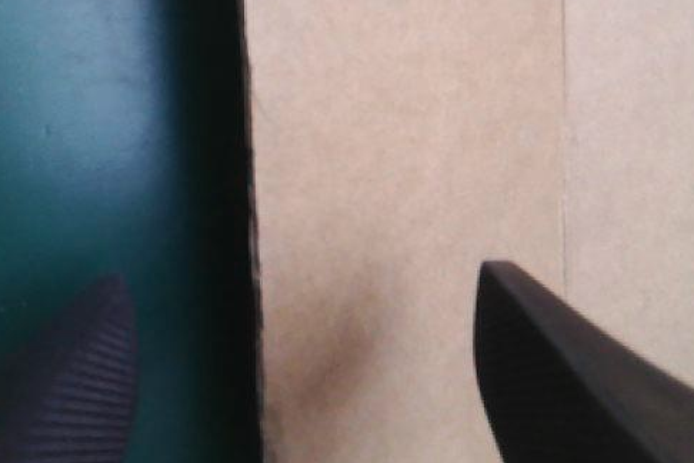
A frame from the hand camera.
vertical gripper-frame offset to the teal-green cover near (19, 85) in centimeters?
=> 3.2 up
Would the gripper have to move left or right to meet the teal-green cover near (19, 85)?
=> left
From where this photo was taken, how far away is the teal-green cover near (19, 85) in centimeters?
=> 13.8
